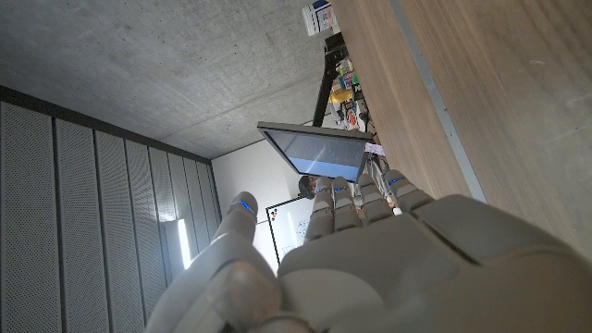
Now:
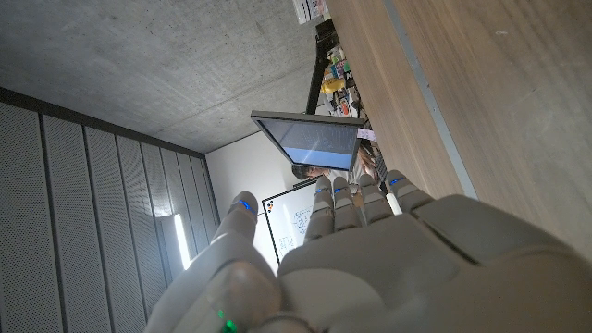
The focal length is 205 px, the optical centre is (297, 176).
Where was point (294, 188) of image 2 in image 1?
[299, 197]
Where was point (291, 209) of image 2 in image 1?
[295, 218]
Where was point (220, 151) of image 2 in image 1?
[226, 157]
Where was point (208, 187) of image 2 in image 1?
[213, 192]
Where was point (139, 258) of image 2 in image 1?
[141, 263]
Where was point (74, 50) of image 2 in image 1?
[89, 57]
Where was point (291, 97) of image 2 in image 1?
[298, 106]
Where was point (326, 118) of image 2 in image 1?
[332, 131]
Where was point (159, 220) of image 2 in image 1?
[163, 225]
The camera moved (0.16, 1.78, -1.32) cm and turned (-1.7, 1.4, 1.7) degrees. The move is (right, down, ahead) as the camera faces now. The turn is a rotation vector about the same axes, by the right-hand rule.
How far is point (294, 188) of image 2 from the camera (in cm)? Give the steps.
Match in image 1: (299, 197)
Lens distortion: small
Without the rotation = (299, 197) rotated by (1.7, -1.4, -1.7) degrees = (295, 191)
Disparity in y = 191 - 188 = 3 px, too small to triangulate
Depth by eye: about 209.4 cm
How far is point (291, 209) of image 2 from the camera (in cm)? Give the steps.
Match in image 1: (295, 218)
Lens distortion: small
Without the rotation = (295, 218) rotated by (1.7, -1.4, -1.7) degrees = (291, 212)
Disparity in y = 212 - 209 = 3 px, too small to triangulate
Depth by eye: about 207.5 cm
